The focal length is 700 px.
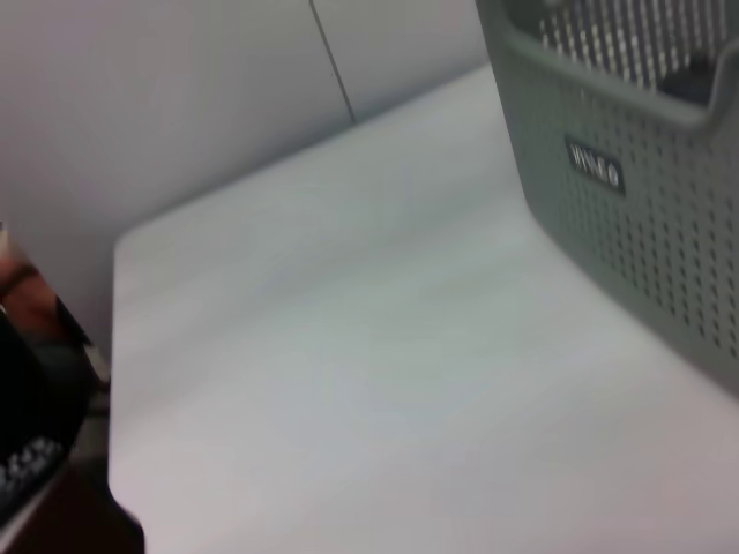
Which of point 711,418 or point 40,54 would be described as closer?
point 711,418

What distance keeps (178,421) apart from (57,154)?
1.211 feet

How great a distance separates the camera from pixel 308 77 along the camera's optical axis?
2.491 ft

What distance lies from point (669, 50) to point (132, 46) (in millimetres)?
489

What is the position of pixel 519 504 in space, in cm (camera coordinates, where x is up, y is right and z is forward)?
(-11.3, 7.2, 35.6)

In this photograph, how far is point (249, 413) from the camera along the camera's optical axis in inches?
18.93

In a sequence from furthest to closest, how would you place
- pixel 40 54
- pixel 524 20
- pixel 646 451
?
pixel 40 54 > pixel 524 20 > pixel 646 451

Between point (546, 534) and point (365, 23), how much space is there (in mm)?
579

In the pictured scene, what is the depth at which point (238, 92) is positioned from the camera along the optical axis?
74.4 centimetres

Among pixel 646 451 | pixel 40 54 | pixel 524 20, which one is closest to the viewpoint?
pixel 646 451

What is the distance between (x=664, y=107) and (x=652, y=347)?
6.50 inches

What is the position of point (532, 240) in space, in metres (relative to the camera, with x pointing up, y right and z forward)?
(0.030, 0.117, 0.524)

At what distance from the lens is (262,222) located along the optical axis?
0.701 metres

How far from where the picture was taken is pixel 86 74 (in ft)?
2.268

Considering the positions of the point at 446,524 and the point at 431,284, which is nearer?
the point at 446,524

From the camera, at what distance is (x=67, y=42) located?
0.672m

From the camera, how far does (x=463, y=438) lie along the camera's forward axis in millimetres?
402

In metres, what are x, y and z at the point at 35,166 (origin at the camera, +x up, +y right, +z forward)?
(0.117, -0.349, 0.723)

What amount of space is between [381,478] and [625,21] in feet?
1.230

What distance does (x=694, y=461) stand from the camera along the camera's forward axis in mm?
343

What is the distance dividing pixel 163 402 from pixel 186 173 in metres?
0.326

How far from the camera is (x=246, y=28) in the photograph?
71.4cm

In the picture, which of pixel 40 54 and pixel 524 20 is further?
pixel 40 54
